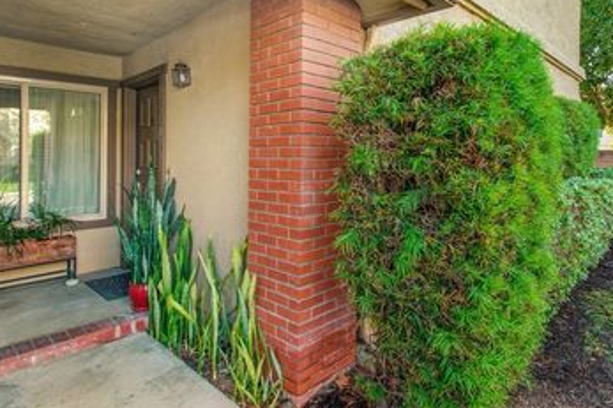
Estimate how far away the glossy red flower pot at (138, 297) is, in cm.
374.2
